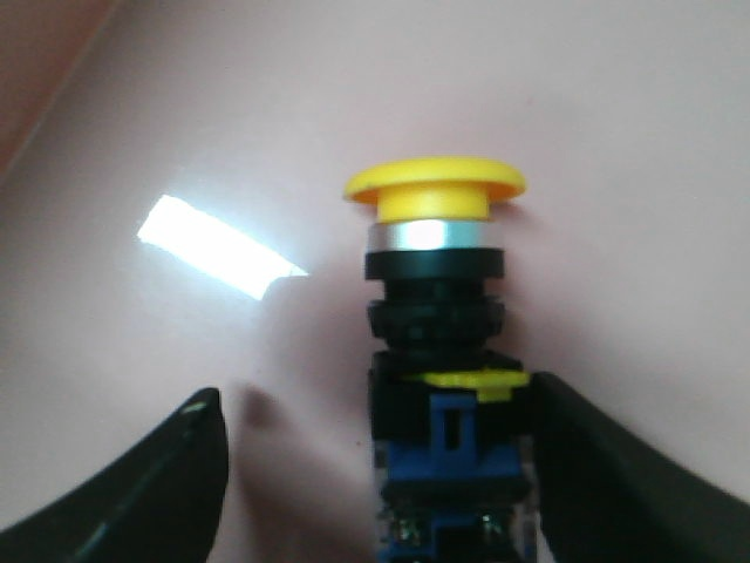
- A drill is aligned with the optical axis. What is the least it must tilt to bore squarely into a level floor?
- 6 degrees
